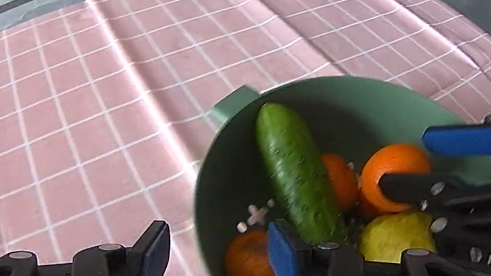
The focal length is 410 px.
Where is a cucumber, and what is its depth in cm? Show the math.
Location: (299, 177)
Opposite edges: (272, 184), (323, 165)
Span in the image = √((323 - 272)² + (184 - 165)²) = 54 px
True span ≈ 3.3 cm
Depth = focal length · true span / span in the image = 410 · 3.3 / 54 = 25.1 cm
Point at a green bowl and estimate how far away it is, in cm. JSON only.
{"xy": [351, 115], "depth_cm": 28.1}
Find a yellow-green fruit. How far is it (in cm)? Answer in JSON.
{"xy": [385, 237], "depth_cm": 21.8}
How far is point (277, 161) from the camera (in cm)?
23.6
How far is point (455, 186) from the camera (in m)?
0.16
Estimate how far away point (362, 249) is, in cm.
22.8
